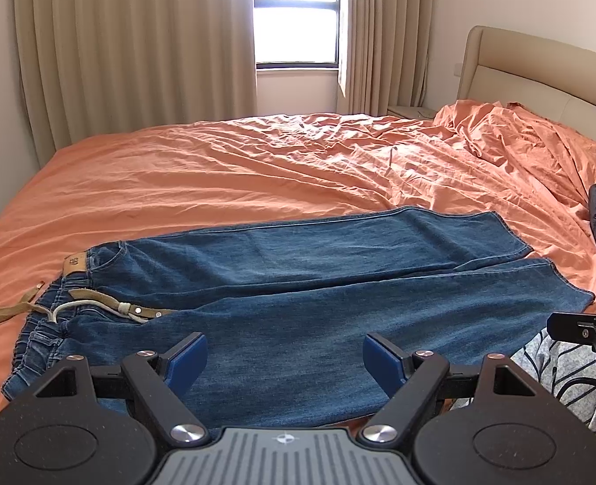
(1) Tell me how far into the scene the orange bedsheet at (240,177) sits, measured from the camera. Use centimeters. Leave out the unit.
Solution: 77.5
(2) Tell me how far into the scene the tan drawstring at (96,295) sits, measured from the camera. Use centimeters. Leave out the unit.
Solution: 41.4
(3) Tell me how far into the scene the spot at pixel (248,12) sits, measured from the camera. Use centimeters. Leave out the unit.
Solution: 149.5
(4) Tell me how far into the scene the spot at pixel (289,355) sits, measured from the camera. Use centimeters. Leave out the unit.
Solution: 38.3
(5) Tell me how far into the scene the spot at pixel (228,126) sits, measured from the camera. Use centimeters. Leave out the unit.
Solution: 120.1
